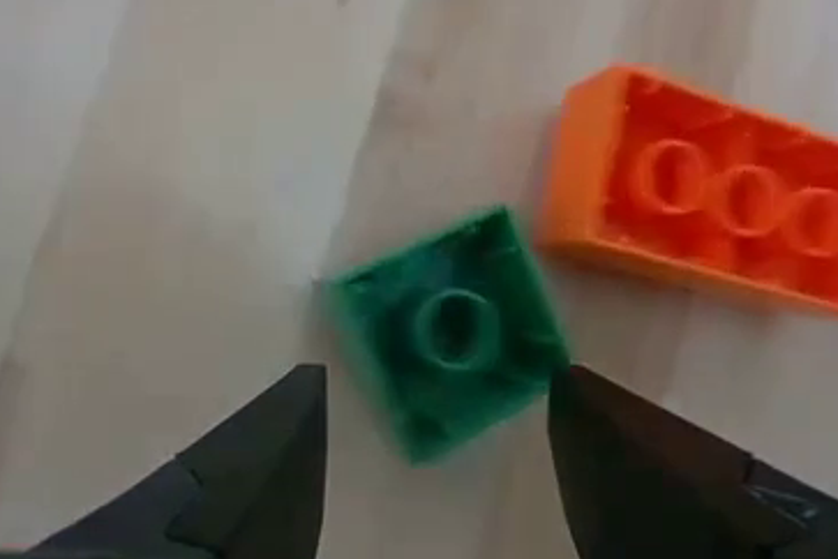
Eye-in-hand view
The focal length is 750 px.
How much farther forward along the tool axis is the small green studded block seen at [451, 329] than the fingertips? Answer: 1.4 cm.
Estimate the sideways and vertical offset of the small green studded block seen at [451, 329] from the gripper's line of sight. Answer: Right 0.2 cm and up 0.4 cm.
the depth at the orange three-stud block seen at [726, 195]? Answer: 13.5 cm.
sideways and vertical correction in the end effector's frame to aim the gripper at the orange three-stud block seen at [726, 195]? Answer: Right 5.3 cm and up 2.1 cm.
